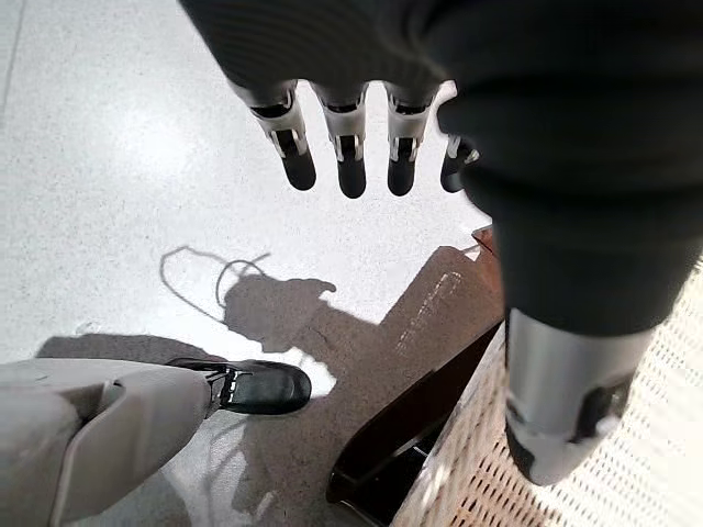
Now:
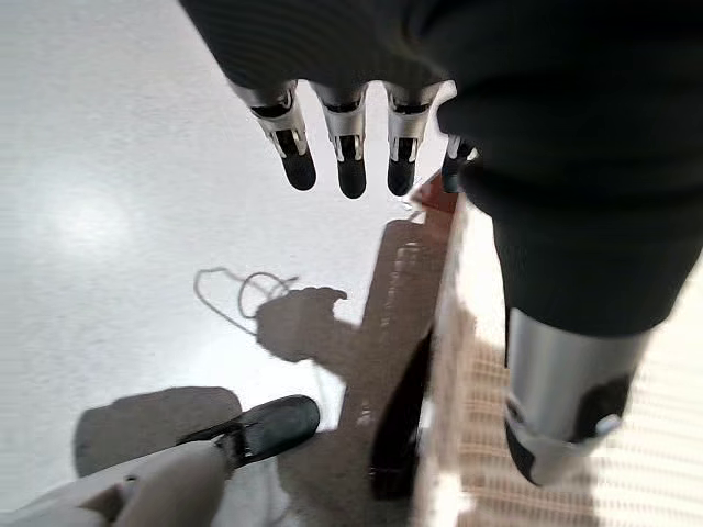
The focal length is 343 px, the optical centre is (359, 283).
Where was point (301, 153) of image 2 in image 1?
on the gripper
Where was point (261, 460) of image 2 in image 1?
[239, 413]
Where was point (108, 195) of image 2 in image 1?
[208, 115]
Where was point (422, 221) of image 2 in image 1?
[474, 258]
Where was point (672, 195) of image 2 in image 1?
on the gripper
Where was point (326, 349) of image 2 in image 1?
[339, 337]
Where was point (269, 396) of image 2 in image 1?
[269, 357]
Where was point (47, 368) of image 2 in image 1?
[86, 240]
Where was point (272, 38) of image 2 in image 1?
on the gripper
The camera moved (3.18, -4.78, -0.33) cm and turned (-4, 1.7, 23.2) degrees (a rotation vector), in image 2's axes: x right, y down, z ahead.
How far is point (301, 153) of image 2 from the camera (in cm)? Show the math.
Same point in image 1: it moves with the camera, so can't triangulate
Estimated depth ≈ 15.6 cm
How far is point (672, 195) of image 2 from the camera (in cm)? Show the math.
Same point in image 1: it moves with the camera, so can't triangulate
Estimated depth ≈ 4.8 cm
